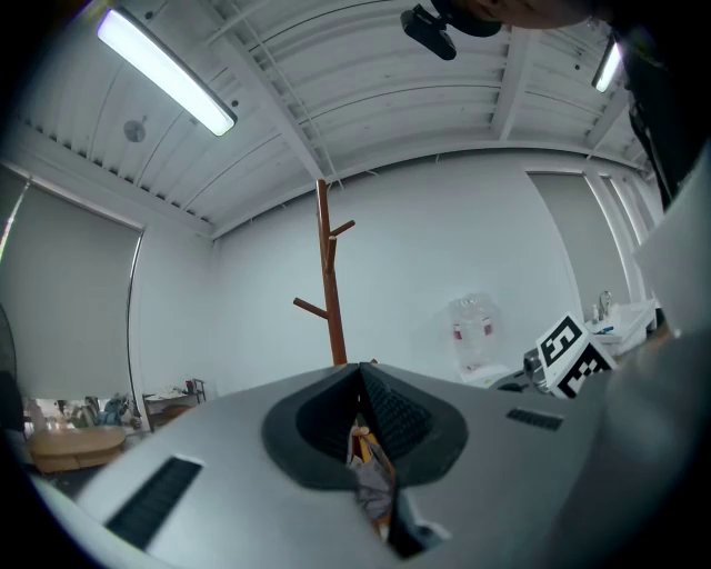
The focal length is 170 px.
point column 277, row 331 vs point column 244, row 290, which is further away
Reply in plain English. Of point column 277, row 331 and point column 244, row 290, the one sitting further away is point column 244, row 290.
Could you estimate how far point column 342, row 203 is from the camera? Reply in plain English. Point column 342, row 203 is at a depth of 5 feet.
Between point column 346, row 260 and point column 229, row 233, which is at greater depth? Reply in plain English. For point column 346, row 260 versus point column 229, row 233, the deeper object is point column 229, row 233.
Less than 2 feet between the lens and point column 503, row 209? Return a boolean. false
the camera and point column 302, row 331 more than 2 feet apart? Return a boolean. true
